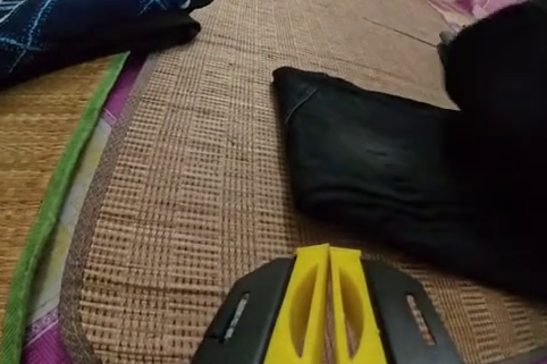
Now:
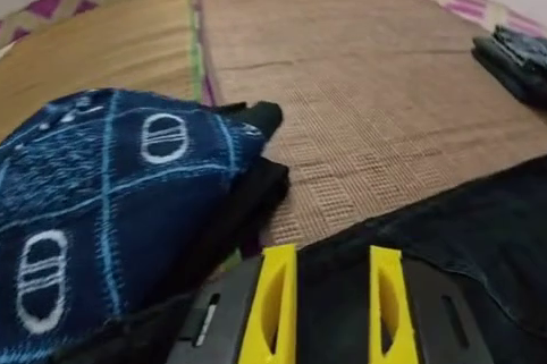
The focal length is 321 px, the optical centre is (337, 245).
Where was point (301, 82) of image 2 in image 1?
[263, 1]
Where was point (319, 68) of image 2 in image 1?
[287, 1]
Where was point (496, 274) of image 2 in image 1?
[313, 132]
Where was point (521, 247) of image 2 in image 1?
[356, 133]
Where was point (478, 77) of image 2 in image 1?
[426, 58]
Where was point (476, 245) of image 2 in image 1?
[310, 112]
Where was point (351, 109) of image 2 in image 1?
[286, 25]
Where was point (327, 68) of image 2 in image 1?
[293, 3]
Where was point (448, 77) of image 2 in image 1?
[396, 45]
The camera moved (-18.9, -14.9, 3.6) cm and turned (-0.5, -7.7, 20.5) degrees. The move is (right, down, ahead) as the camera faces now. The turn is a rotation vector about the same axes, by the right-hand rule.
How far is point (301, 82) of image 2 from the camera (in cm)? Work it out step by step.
Match in image 1: (263, 1)
Lens distortion: too large to triangulate
Depth ≈ 54.9 cm
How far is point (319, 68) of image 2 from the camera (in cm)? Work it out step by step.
Match in image 1: (287, 1)
Lens distortion: too large to triangulate
Depth ≈ 58.9 cm
